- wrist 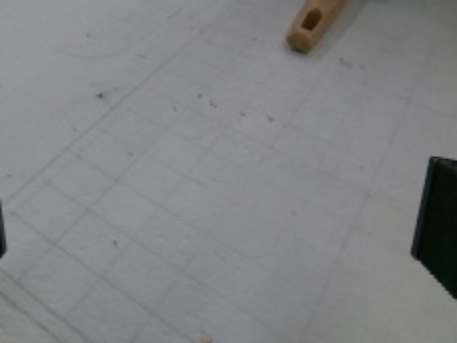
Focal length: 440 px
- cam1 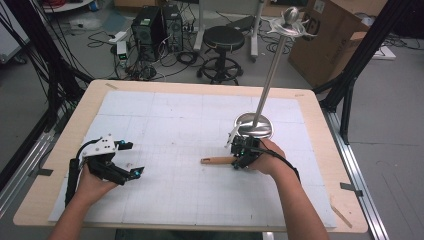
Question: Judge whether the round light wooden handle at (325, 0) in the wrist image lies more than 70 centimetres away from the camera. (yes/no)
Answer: no

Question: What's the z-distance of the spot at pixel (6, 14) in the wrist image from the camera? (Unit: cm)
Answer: 26.4 centimetres

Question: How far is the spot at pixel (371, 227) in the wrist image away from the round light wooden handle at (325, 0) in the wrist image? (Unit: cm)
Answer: 17.4 centimetres

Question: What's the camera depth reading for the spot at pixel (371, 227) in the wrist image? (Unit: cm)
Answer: 19.4 centimetres

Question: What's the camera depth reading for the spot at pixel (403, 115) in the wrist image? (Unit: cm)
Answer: 25.1 centimetres

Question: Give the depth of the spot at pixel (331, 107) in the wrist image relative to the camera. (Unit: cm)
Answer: 24.6 centimetres

